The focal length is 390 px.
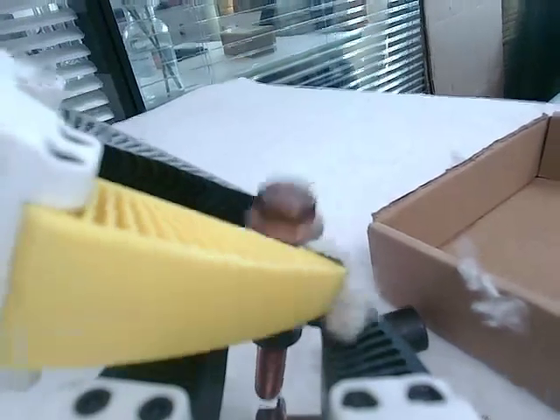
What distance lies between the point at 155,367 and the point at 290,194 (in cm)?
5.0

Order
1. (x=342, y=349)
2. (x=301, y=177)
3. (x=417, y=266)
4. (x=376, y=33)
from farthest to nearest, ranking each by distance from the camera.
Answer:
(x=376, y=33) → (x=301, y=177) → (x=417, y=266) → (x=342, y=349)

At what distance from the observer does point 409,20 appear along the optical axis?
105.4cm

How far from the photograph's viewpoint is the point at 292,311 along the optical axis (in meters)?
0.082

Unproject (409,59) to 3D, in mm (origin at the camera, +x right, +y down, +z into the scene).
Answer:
(337, -418, 1098)

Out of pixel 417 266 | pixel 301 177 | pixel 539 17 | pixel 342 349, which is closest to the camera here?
pixel 342 349

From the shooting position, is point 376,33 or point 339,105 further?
point 376,33

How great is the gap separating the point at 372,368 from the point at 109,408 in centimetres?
5.0

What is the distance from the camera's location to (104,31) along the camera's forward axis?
1.977ft

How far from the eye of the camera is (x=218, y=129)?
449mm

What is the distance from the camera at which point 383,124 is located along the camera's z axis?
0.386 m

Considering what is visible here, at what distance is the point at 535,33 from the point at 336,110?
1.374 metres

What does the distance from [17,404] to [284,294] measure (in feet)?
0.527

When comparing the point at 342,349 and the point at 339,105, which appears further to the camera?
the point at 339,105

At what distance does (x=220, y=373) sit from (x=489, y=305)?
9.6cm

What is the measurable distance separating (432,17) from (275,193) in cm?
113.4

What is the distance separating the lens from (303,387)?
15.5 centimetres

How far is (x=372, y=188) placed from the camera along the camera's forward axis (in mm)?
281

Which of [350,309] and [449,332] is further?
[449,332]

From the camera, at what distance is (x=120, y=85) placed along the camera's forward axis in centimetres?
64.1

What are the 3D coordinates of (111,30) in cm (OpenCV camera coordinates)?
(-26.9, -27.6, 60.6)

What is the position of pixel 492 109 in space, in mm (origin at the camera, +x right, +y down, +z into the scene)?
(193, -95, 375)

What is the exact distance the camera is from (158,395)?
7.1 cm
